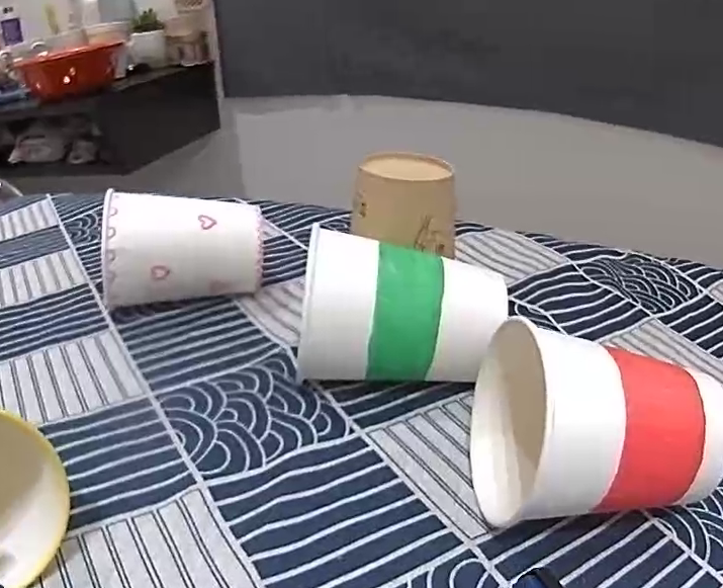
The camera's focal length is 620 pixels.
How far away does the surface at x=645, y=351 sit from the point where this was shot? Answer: 33.2 cm
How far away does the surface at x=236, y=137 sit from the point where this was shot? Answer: 112.5 cm
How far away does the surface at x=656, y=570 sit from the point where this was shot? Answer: 19.7 cm
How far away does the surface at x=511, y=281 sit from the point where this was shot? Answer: 39.9 cm
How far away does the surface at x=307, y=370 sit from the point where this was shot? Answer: 27.0 cm
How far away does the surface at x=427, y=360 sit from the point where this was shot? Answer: 27.1 cm
